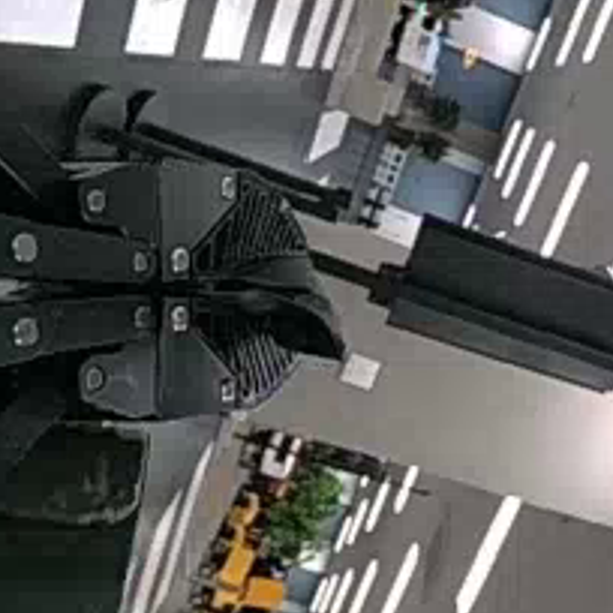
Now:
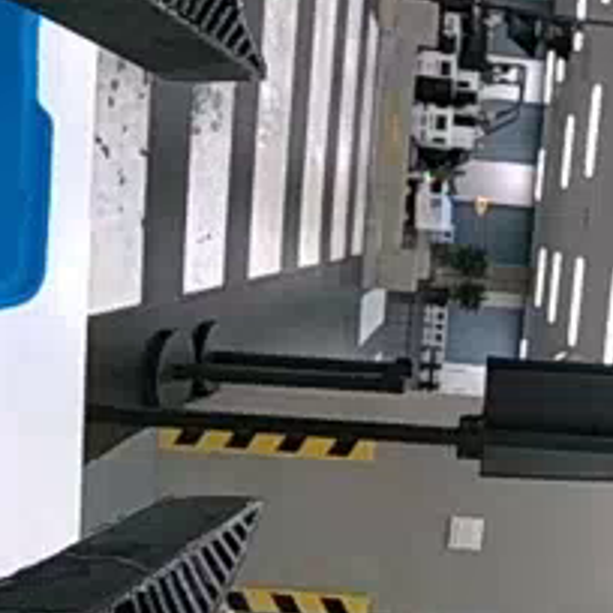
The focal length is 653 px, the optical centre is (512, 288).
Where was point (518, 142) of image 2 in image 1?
[526, 3]
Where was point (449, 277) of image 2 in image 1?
[417, 122]
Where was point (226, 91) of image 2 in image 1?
out of view
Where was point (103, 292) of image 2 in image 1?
[28, 21]
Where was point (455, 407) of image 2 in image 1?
[382, 252]
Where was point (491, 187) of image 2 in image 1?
[485, 42]
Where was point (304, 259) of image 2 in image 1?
[269, 57]
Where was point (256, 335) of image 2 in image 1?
[199, 120]
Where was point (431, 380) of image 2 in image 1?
[371, 218]
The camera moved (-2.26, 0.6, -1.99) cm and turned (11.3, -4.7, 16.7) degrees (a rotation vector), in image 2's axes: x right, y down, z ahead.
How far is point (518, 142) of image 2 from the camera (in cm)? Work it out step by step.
Match in image 1: (526, 3)
Lens distortion: small
With the camera's turn undone = (526, 3) rotated by (-11.3, 4.7, -16.7) degrees = (517, 144)
Parallax in y = 144 − 142 = 2 px, too small to triangulate
Estimated depth ≈ 1108.3 cm
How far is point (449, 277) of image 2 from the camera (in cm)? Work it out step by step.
Match in image 1: (417, 122)
Lens distortion: small
With the camera's turn undone = (417, 122) rotated by (-11.3, 4.7, -16.7) degrees = (449, 279)
Parallax in y = 279 − 277 = 2 px, too small to triangulate
Estimated depth ≈ 1116.3 cm
